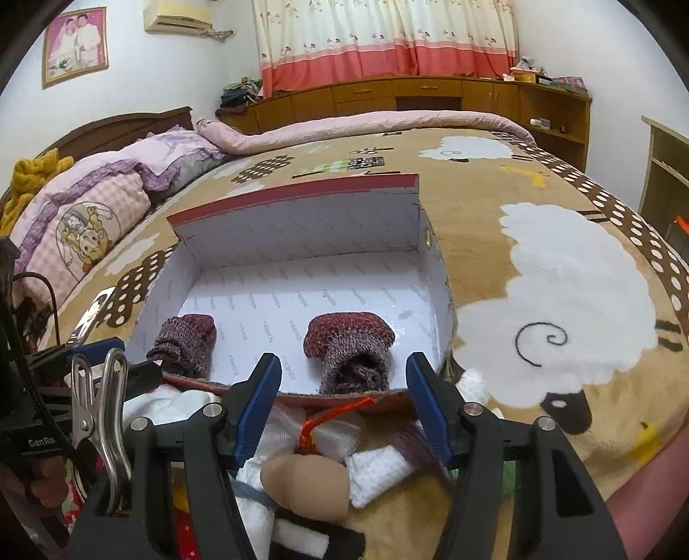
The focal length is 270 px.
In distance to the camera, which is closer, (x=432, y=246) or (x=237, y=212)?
(x=432, y=246)

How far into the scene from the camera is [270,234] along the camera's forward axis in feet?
0.87

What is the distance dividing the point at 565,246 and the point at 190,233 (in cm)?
45.1

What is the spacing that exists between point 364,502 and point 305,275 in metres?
0.21

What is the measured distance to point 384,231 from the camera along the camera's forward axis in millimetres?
250

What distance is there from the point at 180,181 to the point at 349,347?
44.33 inches

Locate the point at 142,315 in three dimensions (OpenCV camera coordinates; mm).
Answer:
(-208, 27, 212)

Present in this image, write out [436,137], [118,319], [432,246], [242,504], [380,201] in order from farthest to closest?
1. [436,137]
2. [118,319]
3. [380,201]
4. [432,246]
5. [242,504]

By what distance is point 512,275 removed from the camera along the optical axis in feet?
0.72

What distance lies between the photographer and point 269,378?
10.1cm

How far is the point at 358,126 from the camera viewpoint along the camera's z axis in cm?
97.7

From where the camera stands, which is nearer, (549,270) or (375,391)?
(375,391)

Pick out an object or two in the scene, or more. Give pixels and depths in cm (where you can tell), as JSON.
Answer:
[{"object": "metal clip", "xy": [99, 396]}, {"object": "brown sheep-print blanket", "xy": [560, 276], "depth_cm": 20.7}]

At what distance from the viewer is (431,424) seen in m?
0.08

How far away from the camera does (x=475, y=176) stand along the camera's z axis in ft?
1.46

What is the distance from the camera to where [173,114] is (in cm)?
140.8

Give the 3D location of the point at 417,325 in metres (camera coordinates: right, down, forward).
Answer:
(0.058, 0.029, 0.206)

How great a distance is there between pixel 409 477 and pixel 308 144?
3.748 ft
